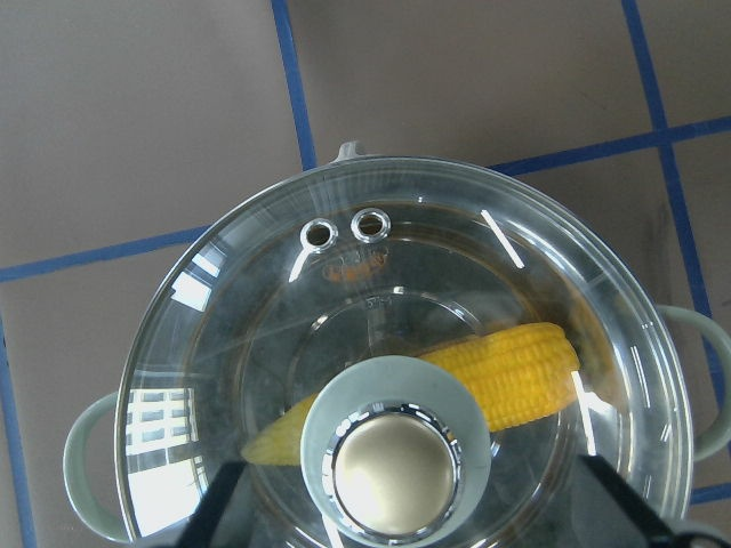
the lid near (272, 271) ahead of fingertips along the gripper's pointing direction: 10.6 cm.
planar end effector move to the lid near (272, 271): Left by 6.0 cm and up by 5.1 cm.
